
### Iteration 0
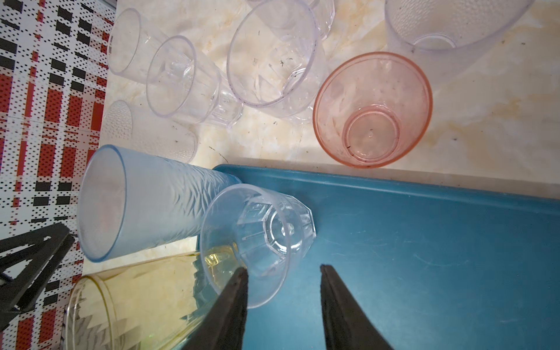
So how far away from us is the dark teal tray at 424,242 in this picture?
173mm.
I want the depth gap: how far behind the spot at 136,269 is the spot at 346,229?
37mm.

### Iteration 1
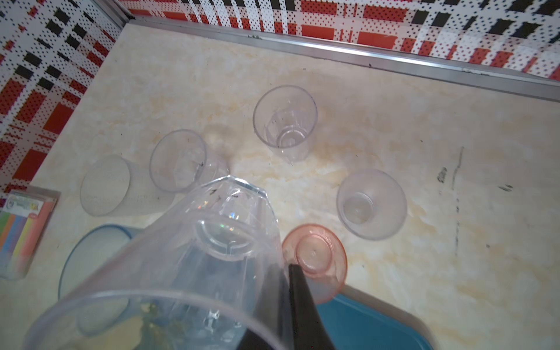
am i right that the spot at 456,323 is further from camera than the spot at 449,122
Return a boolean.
False
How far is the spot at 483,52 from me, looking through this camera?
325mm.
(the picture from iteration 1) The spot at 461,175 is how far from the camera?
282mm.
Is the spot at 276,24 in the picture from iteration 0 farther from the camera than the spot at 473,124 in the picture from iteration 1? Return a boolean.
False
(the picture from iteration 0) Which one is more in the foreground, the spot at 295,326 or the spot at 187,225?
The spot at 187,225.
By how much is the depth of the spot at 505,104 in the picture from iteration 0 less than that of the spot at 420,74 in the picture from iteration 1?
184mm.
